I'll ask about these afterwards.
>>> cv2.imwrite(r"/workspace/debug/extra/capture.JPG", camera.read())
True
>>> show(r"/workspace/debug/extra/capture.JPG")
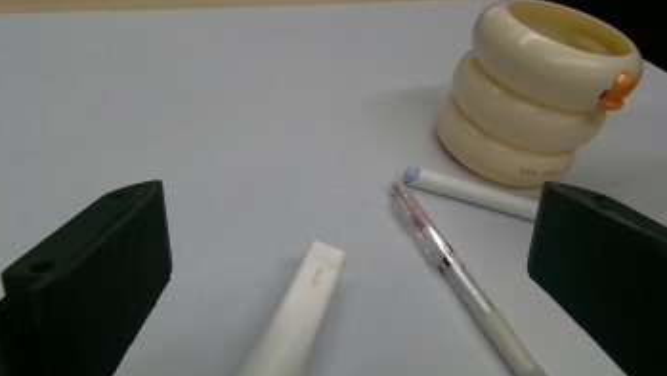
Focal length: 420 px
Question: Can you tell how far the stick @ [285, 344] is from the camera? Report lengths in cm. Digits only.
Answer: 15.8

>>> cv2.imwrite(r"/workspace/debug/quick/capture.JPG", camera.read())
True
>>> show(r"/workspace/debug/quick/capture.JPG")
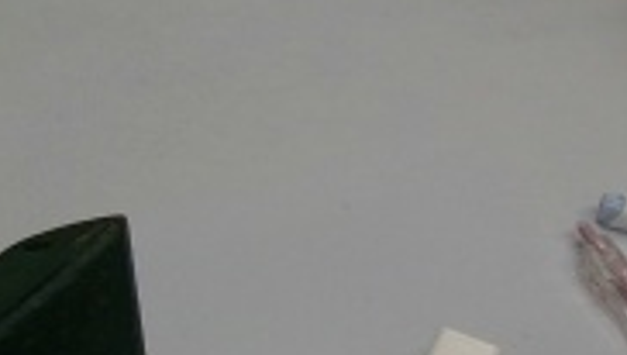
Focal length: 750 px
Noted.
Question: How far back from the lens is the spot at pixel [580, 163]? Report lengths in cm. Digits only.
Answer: 29.2

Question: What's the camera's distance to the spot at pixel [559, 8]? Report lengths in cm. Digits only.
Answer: 39.2

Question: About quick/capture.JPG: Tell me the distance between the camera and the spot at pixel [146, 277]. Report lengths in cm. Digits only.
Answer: 23.7

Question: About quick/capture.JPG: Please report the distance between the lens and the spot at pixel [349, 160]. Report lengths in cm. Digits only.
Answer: 28.5

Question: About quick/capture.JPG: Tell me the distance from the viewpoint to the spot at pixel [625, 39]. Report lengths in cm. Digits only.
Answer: 37.2

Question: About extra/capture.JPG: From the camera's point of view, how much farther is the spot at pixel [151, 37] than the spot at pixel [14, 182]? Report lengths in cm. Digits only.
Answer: 13.4

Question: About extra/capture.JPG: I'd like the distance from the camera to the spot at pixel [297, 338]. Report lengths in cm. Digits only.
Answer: 16.2

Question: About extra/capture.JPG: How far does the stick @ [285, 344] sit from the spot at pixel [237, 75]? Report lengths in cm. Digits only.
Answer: 23.4

